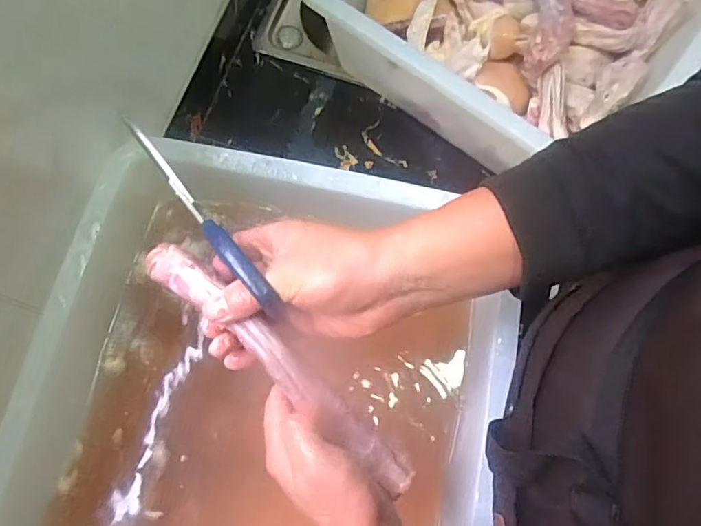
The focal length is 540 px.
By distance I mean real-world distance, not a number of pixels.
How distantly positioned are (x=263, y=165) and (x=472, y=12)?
333 mm

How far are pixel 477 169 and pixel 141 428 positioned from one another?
1.506ft

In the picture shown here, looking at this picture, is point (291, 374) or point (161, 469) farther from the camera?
point (161, 469)

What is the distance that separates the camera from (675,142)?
29.0cm

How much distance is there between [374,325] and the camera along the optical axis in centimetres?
34.0

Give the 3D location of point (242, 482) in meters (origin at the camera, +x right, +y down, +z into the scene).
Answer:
(-0.095, 0.194, 0.473)

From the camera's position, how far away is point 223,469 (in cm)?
47.5

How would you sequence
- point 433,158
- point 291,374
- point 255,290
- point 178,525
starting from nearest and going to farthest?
point 255,290, point 291,374, point 178,525, point 433,158

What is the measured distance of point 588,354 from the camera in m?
0.30

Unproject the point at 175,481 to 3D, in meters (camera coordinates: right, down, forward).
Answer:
(-0.152, 0.190, 0.466)

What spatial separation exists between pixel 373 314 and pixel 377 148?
36.6 centimetres

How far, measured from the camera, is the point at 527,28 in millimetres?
601

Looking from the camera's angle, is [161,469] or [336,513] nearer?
[336,513]

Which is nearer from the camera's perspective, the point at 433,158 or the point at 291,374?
the point at 291,374

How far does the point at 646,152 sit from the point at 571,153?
0.04 metres

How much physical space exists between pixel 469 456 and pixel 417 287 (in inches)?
8.06

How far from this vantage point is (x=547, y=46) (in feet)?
1.82

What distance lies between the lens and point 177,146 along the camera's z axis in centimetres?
48.0

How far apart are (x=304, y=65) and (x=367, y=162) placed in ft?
0.51

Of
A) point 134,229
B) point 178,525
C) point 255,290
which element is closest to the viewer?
point 255,290

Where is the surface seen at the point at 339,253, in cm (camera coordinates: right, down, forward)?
(-0.7, -0.6, 32.0)

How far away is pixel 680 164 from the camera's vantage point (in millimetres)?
292

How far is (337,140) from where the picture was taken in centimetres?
66.3
